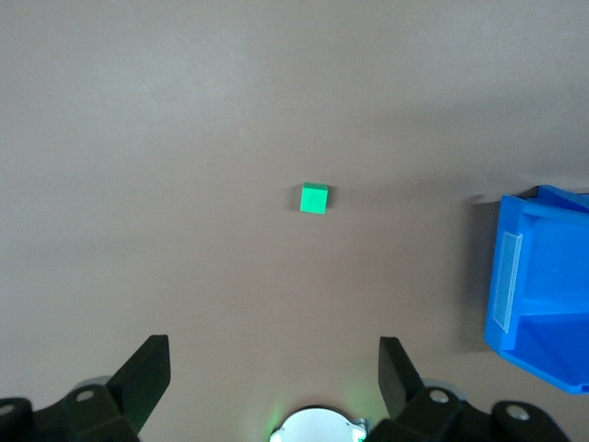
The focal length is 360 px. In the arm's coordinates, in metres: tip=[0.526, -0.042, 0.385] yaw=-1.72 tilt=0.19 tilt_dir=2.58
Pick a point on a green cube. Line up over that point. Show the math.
Green cube: at (314, 197)
Spot straight below the gripper: (309, 202)
Offset right in the picture: about 0.007 m
Offset up in the picture: about 0.007 m
Picture right, in the arm's axes = (cos(yaw), sin(yaw)) = (cos(-1.72), sin(-1.72)) = (-0.149, -0.989)
Picture up, in the arm's axes = (-sin(yaw), cos(yaw)) = (0.989, -0.149)
Move = offset right * picture right + offset up * picture up = 0.007 * (-0.149, -0.989) + 0.007 * (0.989, -0.149) = (0.006, -0.008) m
Target = tip + move = (0.526, -0.042) + (0.006, -0.008) = (0.532, -0.050) m
Distance to move = sqrt(0.006^2 + (-0.008)^2) = 0.010 m
Lined up already (within 0.02 m)? 0.010 < 0.02, so yes
